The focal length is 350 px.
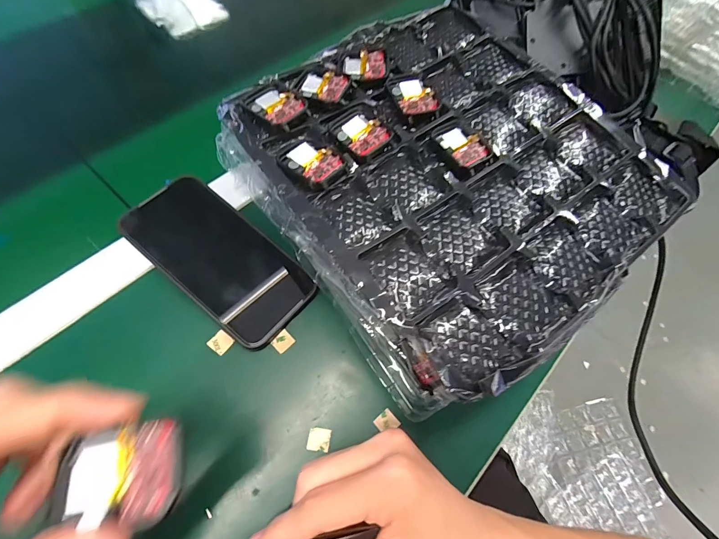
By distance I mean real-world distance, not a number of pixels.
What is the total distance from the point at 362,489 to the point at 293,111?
0.251 meters

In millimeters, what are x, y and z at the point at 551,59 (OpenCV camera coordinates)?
(209, -228, 381)

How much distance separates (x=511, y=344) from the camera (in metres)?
0.206

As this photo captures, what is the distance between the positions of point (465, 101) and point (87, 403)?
0.312 metres

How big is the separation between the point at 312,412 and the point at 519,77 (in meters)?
0.329

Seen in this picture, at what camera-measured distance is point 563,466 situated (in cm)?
88.2

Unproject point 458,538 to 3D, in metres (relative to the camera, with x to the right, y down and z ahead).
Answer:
(0.052, 0.142, 0.178)

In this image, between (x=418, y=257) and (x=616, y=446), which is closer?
(x=418, y=257)

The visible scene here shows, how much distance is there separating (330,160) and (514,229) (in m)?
0.139

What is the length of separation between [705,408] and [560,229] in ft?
4.255

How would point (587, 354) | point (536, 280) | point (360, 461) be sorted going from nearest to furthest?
point (360, 461) < point (536, 280) < point (587, 354)

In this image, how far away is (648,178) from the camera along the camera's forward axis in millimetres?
274

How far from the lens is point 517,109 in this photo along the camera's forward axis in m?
0.294

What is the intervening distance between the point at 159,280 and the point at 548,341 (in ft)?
0.959

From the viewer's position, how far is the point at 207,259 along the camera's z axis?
28.7cm

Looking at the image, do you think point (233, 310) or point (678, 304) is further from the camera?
point (678, 304)

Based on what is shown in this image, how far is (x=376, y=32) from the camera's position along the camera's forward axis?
0.324 meters

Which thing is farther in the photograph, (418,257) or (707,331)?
(707,331)

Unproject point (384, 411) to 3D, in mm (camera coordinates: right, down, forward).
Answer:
(19, 110, 267)

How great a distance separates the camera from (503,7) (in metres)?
0.417

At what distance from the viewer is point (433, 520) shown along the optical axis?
0.172 meters

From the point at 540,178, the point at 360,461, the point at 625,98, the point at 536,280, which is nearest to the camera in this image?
the point at 360,461

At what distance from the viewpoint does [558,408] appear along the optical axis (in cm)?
96.9
